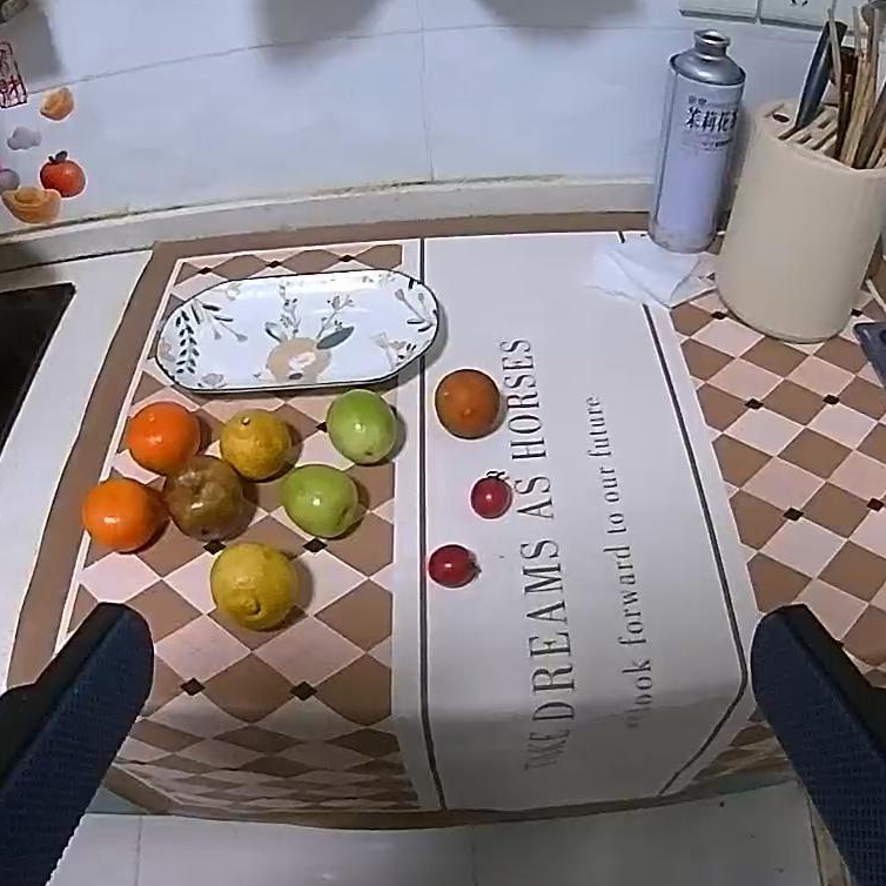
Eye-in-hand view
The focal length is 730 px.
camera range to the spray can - 61.9 cm.
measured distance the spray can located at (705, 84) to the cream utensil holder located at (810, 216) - 16.6 cm.
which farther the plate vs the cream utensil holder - The plate.
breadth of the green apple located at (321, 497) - 5.8 cm.
